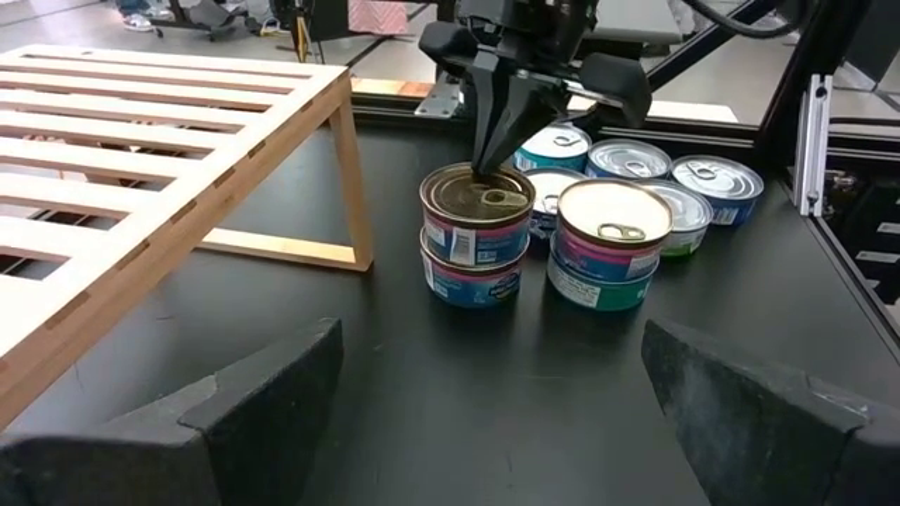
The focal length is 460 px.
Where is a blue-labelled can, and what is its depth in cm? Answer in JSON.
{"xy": [723, 180], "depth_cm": 45.6}
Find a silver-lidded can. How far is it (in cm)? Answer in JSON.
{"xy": [623, 159], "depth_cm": 49.0}
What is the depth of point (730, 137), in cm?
57.3
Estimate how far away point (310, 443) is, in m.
0.088
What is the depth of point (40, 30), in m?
3.778
